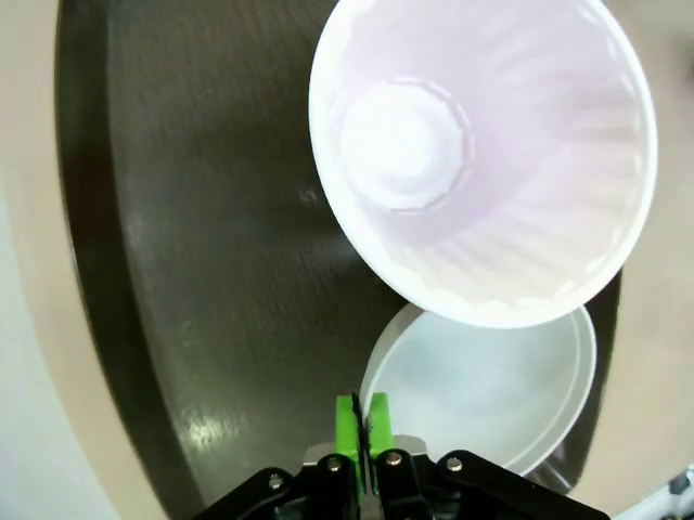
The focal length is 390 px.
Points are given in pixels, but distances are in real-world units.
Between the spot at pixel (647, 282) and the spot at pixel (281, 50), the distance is 33.4 cm.
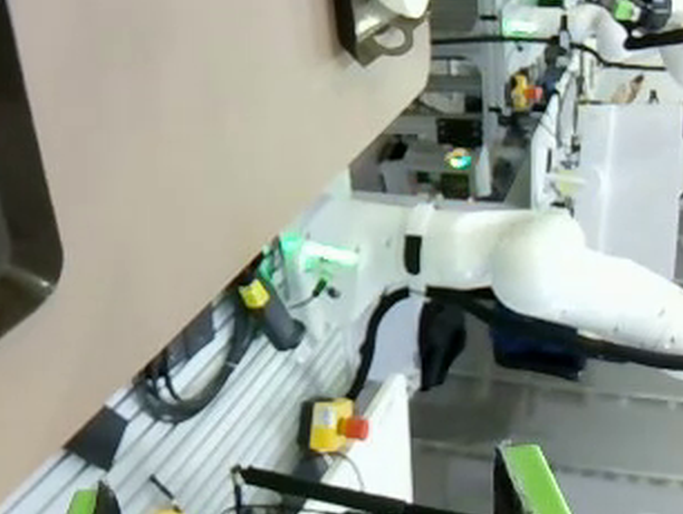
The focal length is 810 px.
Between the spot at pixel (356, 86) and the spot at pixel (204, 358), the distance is 39.5 cm.
